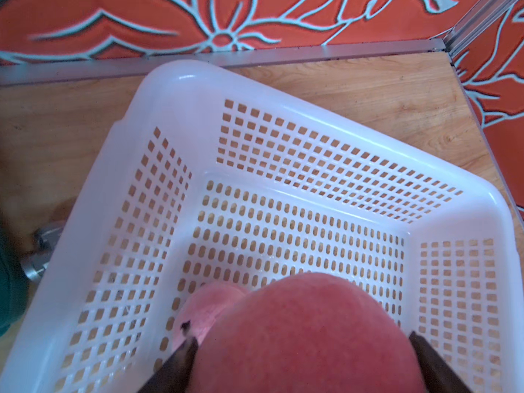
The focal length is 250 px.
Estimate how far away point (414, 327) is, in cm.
29.6
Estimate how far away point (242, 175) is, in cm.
26.4
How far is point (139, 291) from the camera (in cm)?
19.2
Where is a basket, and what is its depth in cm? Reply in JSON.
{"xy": [239, 186], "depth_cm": 26.7}
